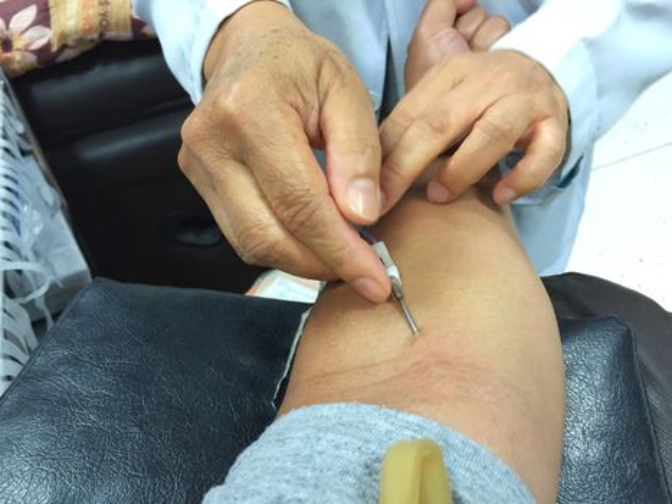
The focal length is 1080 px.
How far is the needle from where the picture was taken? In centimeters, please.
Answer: Maybe 39 cm.
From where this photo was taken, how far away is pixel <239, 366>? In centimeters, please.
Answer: Maybe 45 cm.
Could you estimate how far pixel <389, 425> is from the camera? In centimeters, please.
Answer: It's about 32 cm away.
